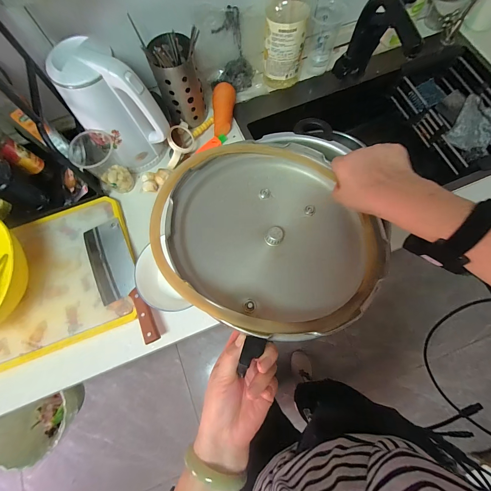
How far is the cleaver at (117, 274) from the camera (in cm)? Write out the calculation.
Opposite edges: (105, 222), (146, 344)
Actual span ≈ 27.4 cm
Span in pixels = √((146 − 105)² + (344 − 222)²) = 129 px
Focal length ≈ 250 px
Depth = focal length × actual span ÷ span in pixels = 250 × 27.4 ÷ 129 = 53.1 cm
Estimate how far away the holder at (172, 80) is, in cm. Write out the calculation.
Opposite edges: (161, 34), (197, 126)
Actual span ≈ 23.3 cm
Span in pixels = √((197 − 161)² + (126 − 34)²) = 99 px
Depth = focal length × actual span ÷ span in pixels = 250 × 23.3 ÷ 99 = 58.8 cm
